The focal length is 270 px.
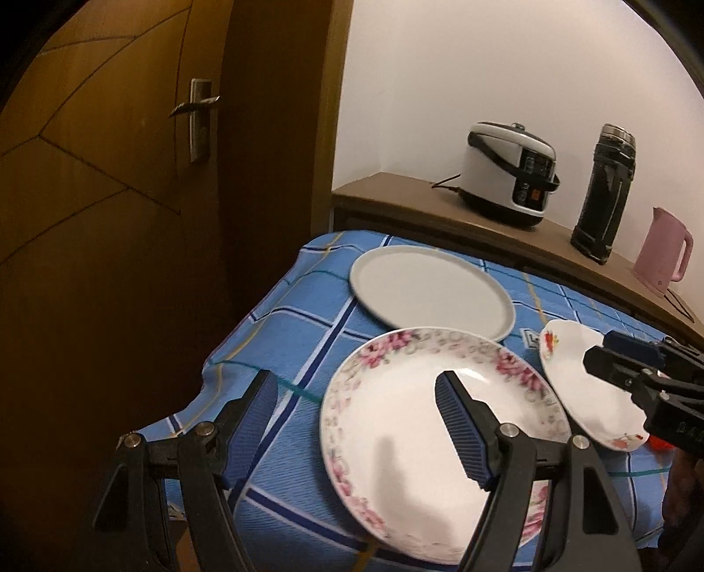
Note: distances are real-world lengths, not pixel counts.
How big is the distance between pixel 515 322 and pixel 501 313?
0.021m

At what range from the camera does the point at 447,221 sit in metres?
0.427

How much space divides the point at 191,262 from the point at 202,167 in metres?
0.175

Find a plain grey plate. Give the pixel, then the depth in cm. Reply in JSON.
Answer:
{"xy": [431, 290], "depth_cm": 30.0}

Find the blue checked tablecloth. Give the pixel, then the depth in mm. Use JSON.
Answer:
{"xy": [286, 334], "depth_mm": 218}

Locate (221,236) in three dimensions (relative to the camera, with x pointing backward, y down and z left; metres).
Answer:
(-0.493, -0.131, 0.272)

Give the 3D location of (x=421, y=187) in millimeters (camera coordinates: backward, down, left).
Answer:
(-617, -283, -168)

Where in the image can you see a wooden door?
[110,198]

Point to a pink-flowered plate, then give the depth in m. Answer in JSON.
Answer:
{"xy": [396, 440], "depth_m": 0.152}

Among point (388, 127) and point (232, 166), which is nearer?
point (232, 166)

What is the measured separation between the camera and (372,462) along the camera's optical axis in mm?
136

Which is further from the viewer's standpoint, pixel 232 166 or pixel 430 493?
pixel 232 166

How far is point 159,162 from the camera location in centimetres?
28.8

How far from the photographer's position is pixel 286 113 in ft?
1.084

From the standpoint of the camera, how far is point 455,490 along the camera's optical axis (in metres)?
0.121

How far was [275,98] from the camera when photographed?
31.9 centimetres

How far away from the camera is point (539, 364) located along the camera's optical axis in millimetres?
214

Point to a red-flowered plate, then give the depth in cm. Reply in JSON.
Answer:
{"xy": [572, 378], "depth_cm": 20.1}

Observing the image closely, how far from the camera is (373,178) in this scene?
626 mm

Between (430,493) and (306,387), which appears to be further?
(306,387)

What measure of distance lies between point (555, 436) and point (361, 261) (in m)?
0.272

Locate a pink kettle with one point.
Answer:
(664, 251)

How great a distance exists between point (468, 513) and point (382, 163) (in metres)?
0.825
